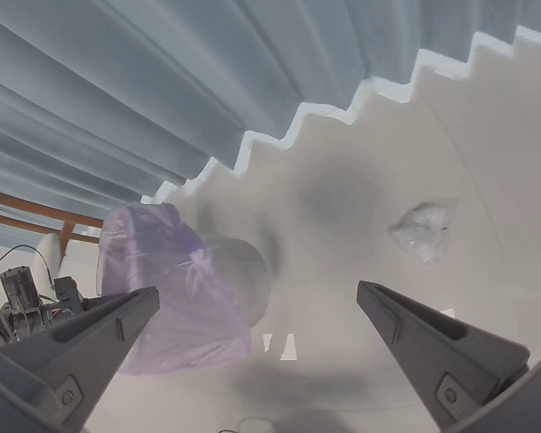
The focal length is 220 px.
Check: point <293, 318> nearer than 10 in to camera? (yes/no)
No

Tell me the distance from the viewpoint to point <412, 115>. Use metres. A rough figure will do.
0.46 m

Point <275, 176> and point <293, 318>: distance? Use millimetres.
390 mm

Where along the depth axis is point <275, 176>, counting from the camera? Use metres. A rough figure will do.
0.63 m

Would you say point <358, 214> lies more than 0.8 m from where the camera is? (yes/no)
No

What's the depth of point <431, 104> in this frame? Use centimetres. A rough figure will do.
44 cm

